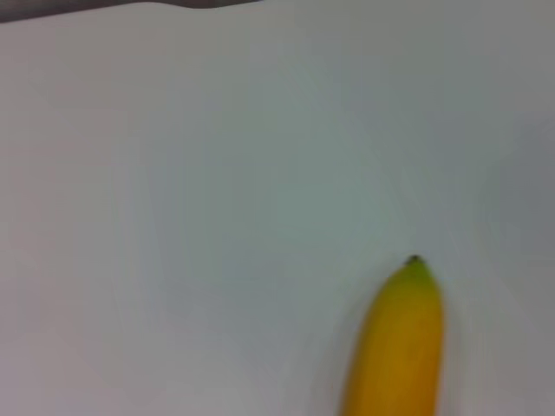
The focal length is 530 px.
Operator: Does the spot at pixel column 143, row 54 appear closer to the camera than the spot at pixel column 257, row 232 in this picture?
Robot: No.
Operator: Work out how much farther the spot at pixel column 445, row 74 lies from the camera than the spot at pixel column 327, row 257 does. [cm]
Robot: The additional distance from the camera to the spot at pixel column 445, row 74, beyond the spot at pixel column 327, row 257, is 6.8 centimeters.
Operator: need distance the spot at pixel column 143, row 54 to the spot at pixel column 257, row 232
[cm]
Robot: distance from the spot at pixel column 143, row 54 to the spot at pixel column 257, row 232 is roughly 17.8 centimeters
